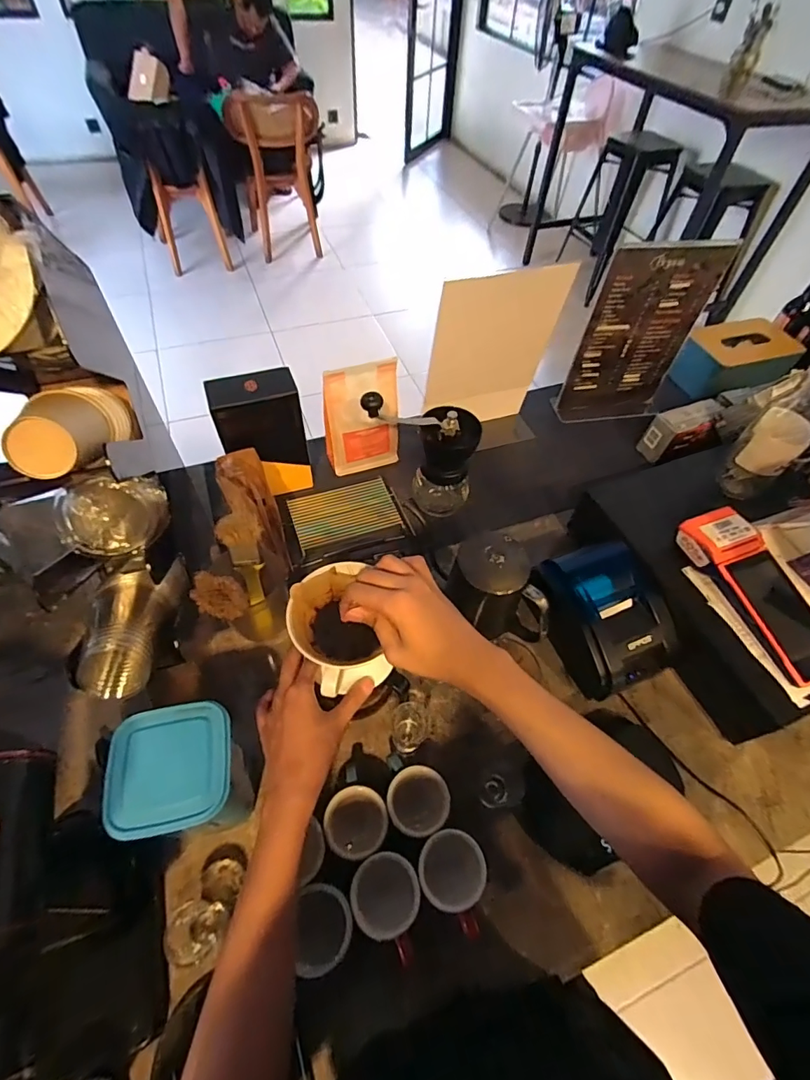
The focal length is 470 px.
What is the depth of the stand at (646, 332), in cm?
84.5
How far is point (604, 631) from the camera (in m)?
0.575
